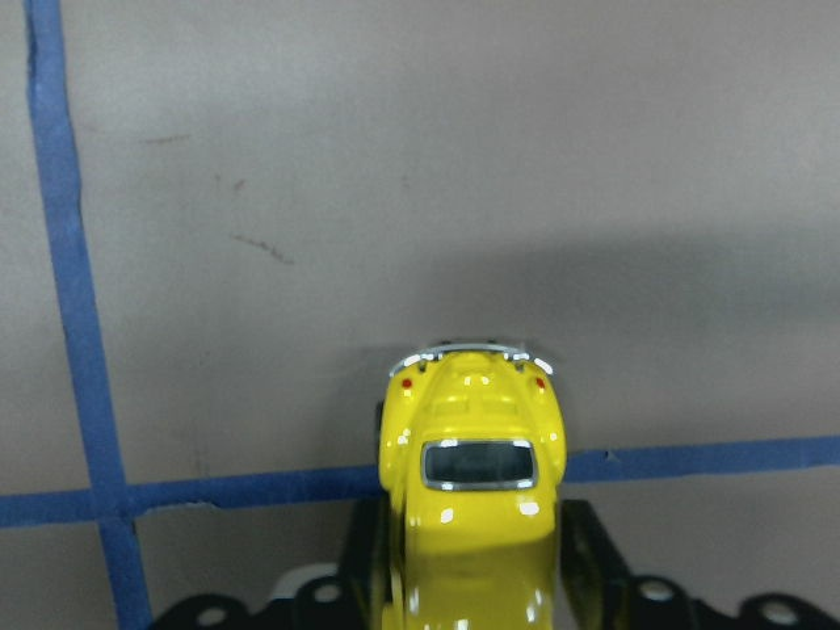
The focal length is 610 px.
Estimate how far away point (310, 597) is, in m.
0.111
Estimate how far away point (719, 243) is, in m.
0.174
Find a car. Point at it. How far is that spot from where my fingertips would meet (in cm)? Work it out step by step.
Where the fingertips would meet: at (470, 535), depth ≈ 16.0 cm
Car: at (470, 429), depth ≈ 14.4 cm
Forward = object depth - fingertip depth = 14.4 - 16.0 = -1.6 cm
Right of the fingertips ≈ -0.1 cm
Down from the fingertips ≈ -3.1 cm
Straight-line distance = √(forward² + right² + down²) = √((-1.6)² + (-0.1)² + (-3.1)²) = 3.5 cm
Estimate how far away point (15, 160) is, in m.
0.163
